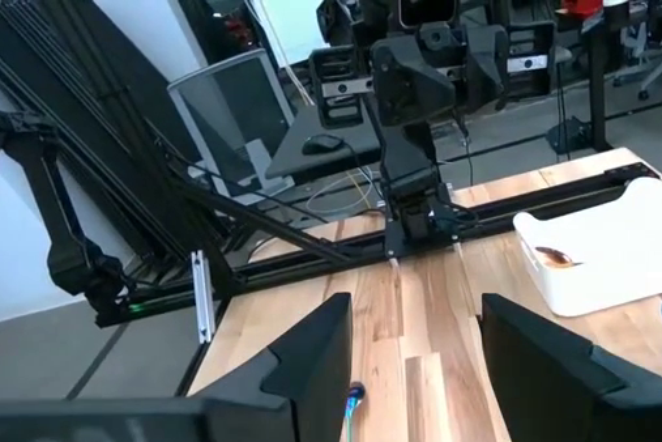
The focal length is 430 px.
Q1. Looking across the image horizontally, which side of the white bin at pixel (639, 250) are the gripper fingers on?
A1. left

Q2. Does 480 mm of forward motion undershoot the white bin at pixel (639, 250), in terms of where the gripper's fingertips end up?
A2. no

